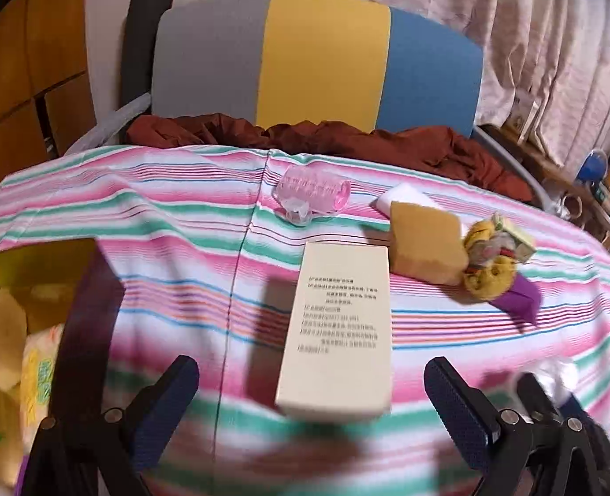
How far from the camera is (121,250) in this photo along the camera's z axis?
20.6cm

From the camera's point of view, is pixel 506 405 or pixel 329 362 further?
pixel 506 405

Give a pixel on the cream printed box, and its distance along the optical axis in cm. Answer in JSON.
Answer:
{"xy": [338, 327], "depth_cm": 12.1}

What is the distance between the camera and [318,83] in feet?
2.353

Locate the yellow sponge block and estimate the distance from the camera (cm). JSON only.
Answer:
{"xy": [427, 243], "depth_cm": 20.2}

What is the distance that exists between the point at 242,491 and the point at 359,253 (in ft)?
0.501

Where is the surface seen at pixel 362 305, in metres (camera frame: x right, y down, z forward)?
(0.028, 0.028, 0.129)

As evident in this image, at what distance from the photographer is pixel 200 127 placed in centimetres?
43.8

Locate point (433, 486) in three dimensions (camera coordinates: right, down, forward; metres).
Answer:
(0.078, 0.141, 0.100)

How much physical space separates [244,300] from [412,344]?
124mm

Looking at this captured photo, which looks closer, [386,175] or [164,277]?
[164,277]

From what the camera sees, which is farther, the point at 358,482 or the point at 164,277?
the point at 164,277

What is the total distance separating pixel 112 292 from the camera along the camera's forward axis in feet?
0.533

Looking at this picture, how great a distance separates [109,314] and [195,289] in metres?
0.071

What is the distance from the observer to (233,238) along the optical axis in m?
0.225

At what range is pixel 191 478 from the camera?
0.095 meters

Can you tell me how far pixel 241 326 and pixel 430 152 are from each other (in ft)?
1.589

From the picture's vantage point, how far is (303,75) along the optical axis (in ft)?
2.305

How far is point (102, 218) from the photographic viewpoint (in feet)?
0.767
